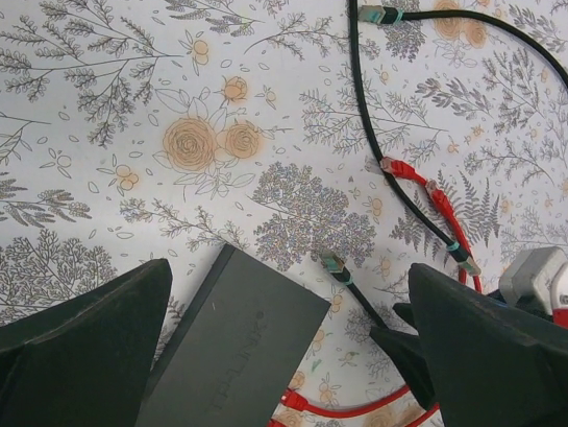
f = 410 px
pixel (128, 32) range from camera ... 28.4 cm
pixel (336, 421) depth from viewpoint ... 38.1 cm
distance from camera to pixel (390, 103) ... 38.1 cm
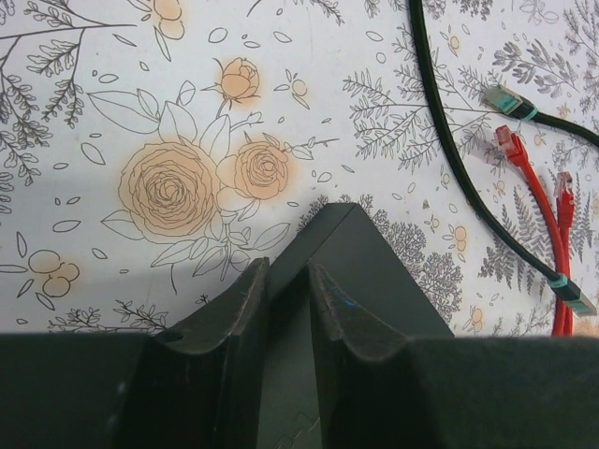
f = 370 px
pixel (284, 139) range from camera ... 17.1 cm
pixel (445, 57) depth from viewpoint ... 21.9 cm
distance from camera to pixel (555, 94) ... 27.8 cm
